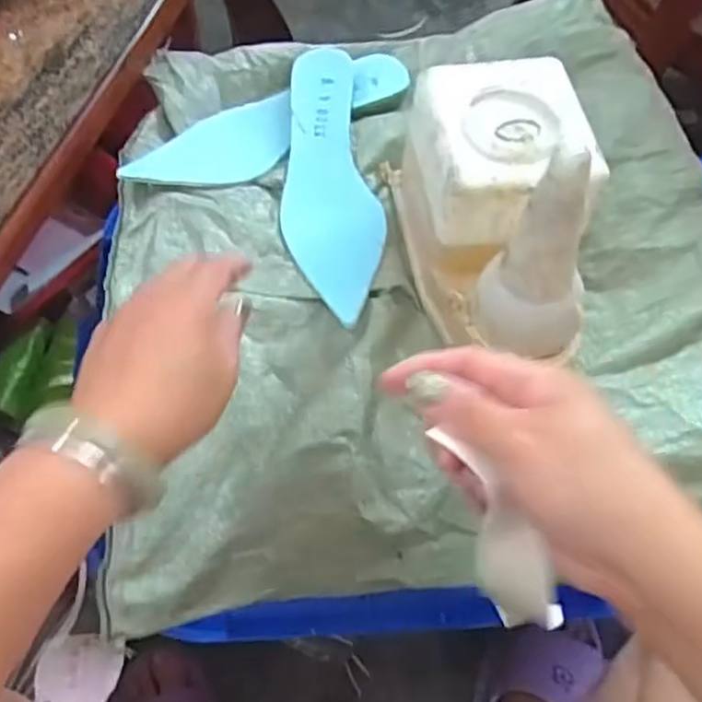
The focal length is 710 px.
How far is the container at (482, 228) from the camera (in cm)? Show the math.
Edge pixels: (538, 56), (538, 359)
Actual size ≈ 19.4 cm
Size in pixels = 359 − 56 = 303 px
Distance = focal length × actual size / size in pixels = 710 × 19.4 / 303 = 45.5 cm
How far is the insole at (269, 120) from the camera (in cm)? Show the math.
Edge pixels: (122, 179), (399, 60)
Actual size ≈ 24.5 cm
Size in pixels = √((399 − 122)² + (179 − 60)²) = 301 px
Distance = focal length × actual size / size in pixels = 710 × 24.5 / 301 = 57.8 cm
